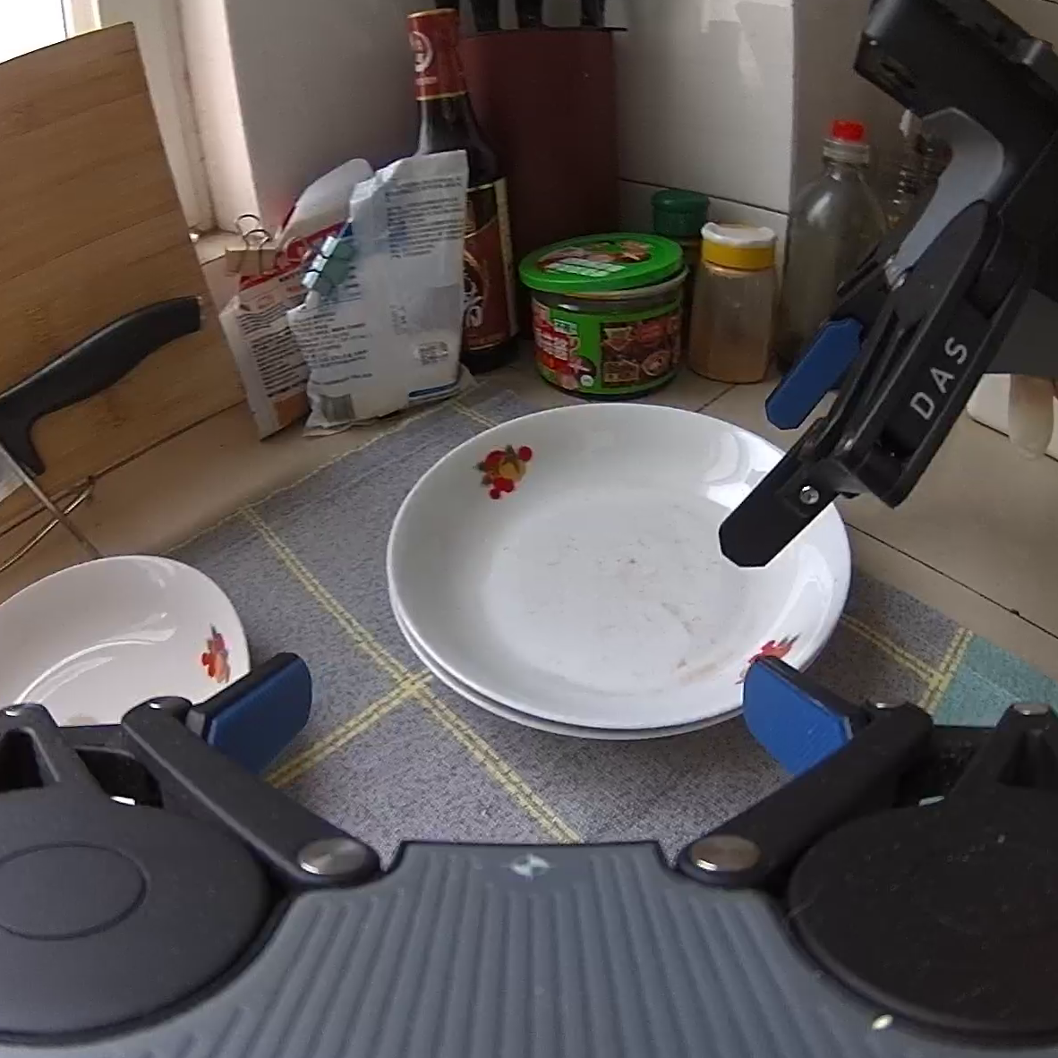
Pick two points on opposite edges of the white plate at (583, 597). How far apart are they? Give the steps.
Physical size ≈ 17.5 cm
Edges: (388, 553), (849, 581)
Size in the image = √((849 − 388)² + (581 − 553)²) = 462 px
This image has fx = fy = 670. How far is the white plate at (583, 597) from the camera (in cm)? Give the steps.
Distance from the camera = focal length × physical size / size in the image = 670 × 17.5 / 462 = 25.4 cm
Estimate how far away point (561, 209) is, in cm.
43.6
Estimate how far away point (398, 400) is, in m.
0.400
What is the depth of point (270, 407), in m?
0.399
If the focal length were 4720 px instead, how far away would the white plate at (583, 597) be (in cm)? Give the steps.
Distance from the camera = focal length × physical size / size in the image = 4720 × 17.5 / 462 = 178.8 cm
